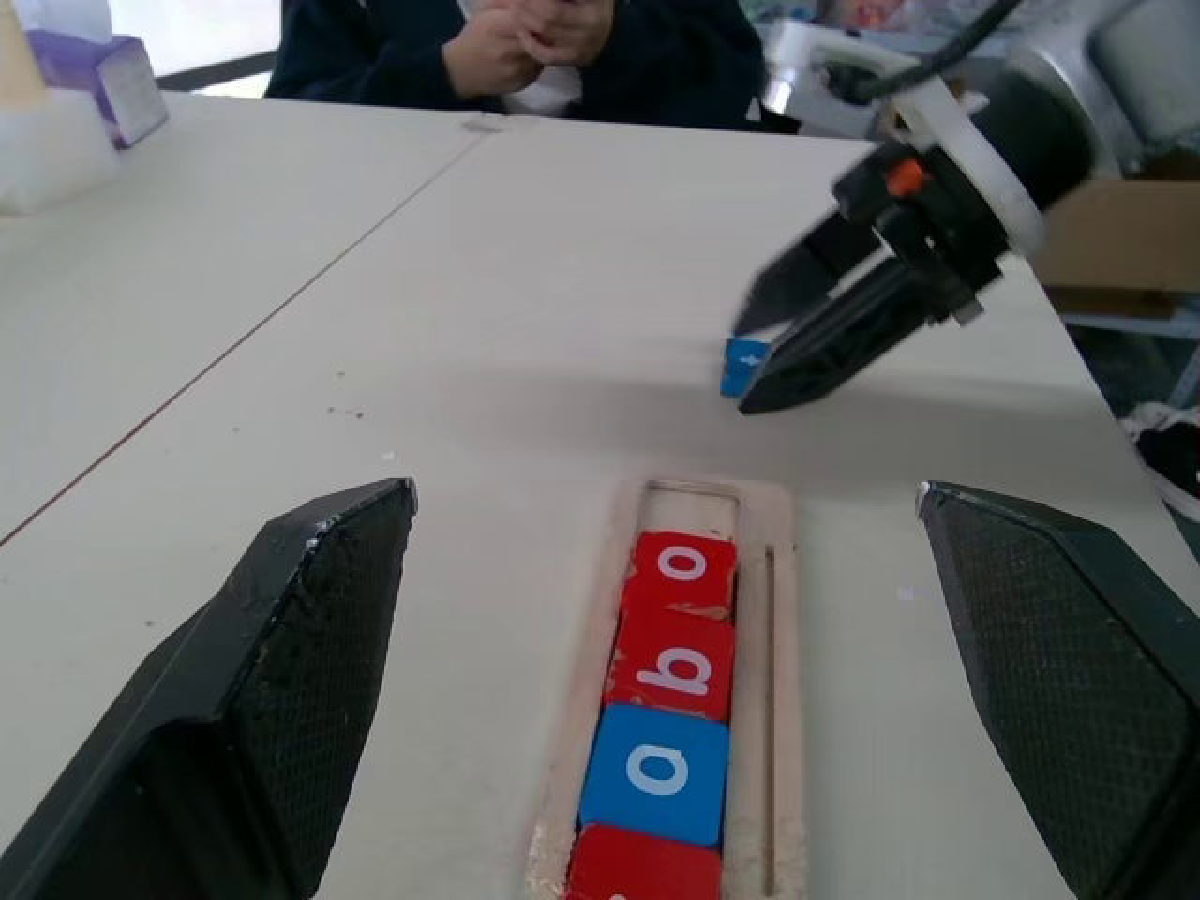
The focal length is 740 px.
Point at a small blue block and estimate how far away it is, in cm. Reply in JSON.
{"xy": [743, 355], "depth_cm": 29.8}
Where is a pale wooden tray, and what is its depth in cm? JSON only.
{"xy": [743, 510], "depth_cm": 24.5}
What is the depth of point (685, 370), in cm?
31.7
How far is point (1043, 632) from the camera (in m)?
0.075
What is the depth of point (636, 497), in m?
0.250
